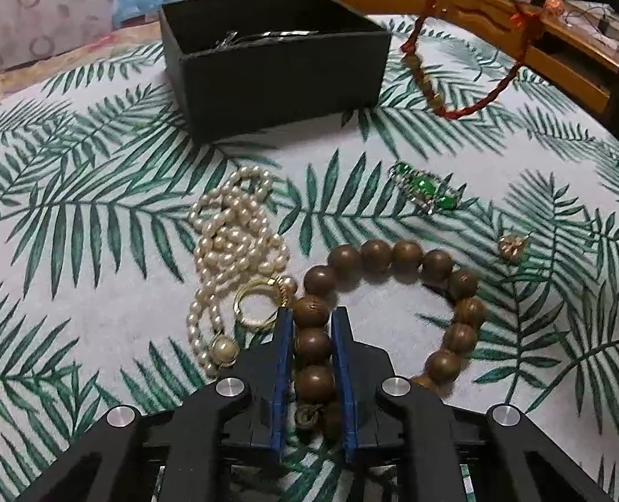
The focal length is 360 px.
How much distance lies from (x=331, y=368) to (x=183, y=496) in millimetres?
75

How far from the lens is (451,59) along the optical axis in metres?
0.30

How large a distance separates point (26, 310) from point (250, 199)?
12.1 centimetres

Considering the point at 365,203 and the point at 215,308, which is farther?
the point at 365,203

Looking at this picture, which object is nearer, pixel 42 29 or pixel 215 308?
pixel 215 308

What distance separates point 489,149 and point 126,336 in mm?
237

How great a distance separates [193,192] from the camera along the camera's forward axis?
17.1 centimetres

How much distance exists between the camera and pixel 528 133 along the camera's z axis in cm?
23.5

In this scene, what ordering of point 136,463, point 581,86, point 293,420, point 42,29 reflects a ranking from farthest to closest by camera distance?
point 42,29 → point 581,86 → point 293,420 → point 136,463

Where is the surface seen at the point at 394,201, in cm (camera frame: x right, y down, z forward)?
(4.3, -2.5, 17.7)

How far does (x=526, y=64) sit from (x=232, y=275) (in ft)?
4.27

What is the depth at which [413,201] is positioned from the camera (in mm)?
178

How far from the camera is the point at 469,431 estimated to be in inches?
2.63

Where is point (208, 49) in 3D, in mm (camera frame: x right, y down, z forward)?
(-83, -163, 249)

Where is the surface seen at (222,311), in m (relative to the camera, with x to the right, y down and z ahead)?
(-0.034, 0.024, 0.135)

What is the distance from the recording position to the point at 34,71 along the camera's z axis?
2.897 ft

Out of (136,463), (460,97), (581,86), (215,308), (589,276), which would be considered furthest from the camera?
(581,86)

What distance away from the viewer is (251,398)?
77mm

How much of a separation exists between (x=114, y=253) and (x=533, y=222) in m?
0.22

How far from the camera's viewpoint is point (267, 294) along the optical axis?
14.1 cm

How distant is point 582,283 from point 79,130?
0.33 meters

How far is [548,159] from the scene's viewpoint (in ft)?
0.71

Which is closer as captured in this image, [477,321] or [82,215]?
[477,321]
